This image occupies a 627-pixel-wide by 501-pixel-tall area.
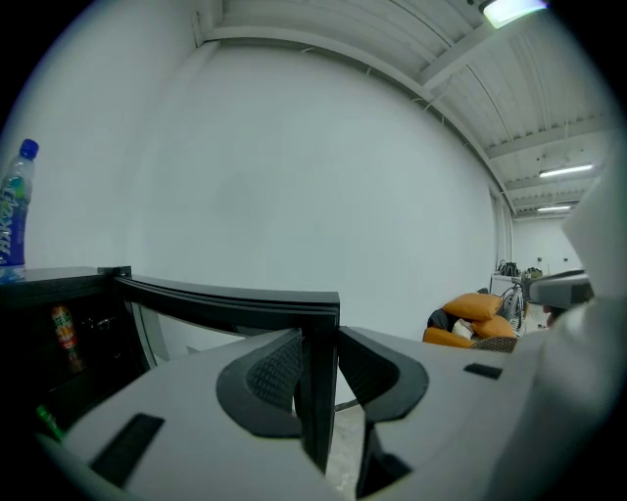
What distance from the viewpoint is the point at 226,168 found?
0.53 m

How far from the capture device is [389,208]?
2.497 feet

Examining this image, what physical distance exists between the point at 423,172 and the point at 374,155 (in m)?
0.47

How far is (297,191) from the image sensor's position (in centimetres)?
61.8

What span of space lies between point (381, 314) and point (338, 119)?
45.01 inches

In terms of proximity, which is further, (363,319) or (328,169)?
(363,319)

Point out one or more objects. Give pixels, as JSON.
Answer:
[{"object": "small bottle", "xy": [64, 327]}]

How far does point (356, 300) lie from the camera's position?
70.9cm

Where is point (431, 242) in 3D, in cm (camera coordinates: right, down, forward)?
(79.5, -7.4, 87.4)

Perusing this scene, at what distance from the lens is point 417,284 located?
83.8cm

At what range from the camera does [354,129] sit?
2.295 feet

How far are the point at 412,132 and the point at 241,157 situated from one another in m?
1.26

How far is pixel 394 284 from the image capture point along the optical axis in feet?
2.55

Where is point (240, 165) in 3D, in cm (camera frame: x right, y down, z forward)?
(-33.0, -37.8, 54.3)

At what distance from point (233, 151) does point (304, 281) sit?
666mm

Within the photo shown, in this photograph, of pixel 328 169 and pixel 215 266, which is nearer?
pixel 215 266

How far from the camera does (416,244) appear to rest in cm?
82.7
